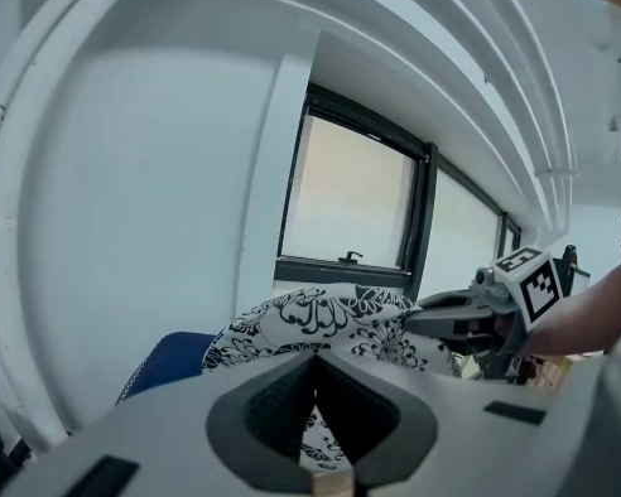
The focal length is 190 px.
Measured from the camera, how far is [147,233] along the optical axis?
0.392 m

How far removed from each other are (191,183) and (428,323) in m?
0.551

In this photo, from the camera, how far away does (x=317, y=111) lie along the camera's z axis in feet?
2.593

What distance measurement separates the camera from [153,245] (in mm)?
401

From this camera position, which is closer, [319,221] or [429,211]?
[319,221]

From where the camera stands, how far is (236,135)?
1.463 feet

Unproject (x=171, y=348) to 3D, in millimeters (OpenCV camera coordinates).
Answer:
(-271, 193, 294)

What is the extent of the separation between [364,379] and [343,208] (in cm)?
95.7

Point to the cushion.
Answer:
(322,309)

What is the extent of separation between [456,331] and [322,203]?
833 mm

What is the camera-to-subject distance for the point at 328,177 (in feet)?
3.043

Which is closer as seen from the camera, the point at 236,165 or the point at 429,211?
the point at 236,165

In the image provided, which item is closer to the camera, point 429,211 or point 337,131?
point 337,131

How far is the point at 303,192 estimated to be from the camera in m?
0.894

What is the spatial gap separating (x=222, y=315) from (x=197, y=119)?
0.534m

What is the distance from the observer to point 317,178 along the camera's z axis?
0.909 metres

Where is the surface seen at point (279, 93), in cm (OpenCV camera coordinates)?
(-8.8, -44.3, 45.8)

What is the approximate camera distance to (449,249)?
1331 mm
